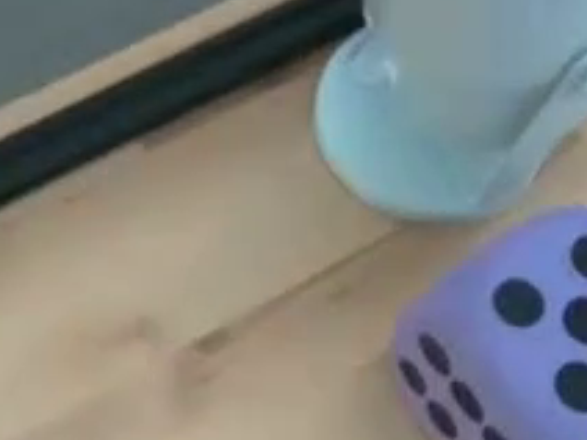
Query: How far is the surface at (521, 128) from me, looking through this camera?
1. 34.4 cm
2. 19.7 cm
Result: 1.
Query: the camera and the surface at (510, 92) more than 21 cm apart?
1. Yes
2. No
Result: 1.
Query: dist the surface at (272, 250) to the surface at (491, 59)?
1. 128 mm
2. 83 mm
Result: 1.
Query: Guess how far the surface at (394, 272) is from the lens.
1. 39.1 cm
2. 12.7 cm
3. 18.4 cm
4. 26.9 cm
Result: 1.
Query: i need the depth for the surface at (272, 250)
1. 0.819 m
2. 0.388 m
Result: 2.
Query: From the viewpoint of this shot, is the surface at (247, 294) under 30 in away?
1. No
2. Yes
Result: 2.
